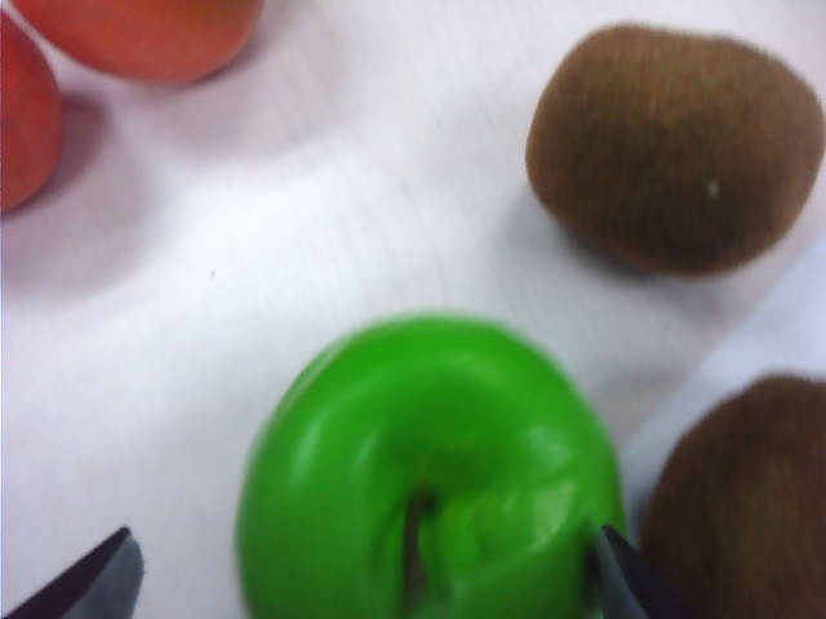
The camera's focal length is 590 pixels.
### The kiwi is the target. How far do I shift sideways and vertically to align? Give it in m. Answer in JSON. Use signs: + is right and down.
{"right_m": 0.07, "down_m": -0.04}

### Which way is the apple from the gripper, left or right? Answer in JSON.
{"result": "right"}

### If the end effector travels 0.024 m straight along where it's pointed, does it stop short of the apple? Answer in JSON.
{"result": false}

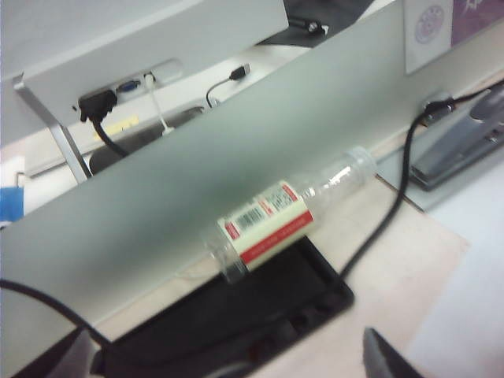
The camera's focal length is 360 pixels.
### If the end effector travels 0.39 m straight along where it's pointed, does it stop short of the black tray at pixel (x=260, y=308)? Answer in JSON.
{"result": false}

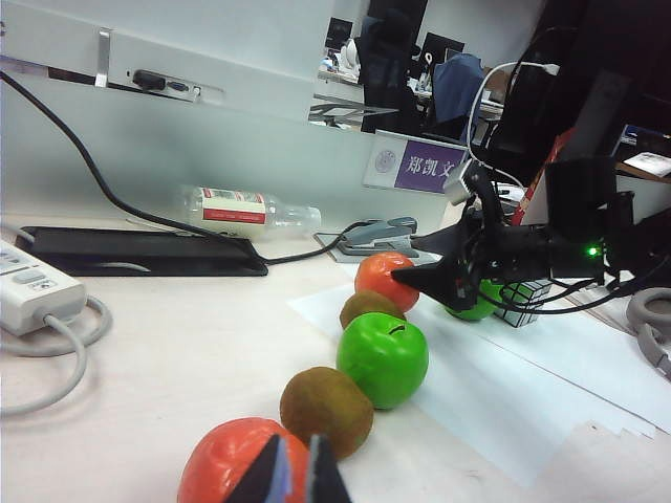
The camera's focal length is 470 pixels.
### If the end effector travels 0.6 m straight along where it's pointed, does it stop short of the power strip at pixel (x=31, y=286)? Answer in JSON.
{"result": false}

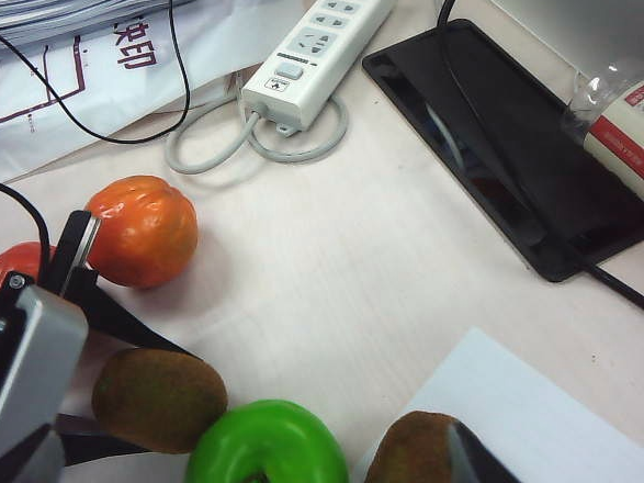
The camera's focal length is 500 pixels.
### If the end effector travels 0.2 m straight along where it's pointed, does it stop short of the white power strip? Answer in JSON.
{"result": true}

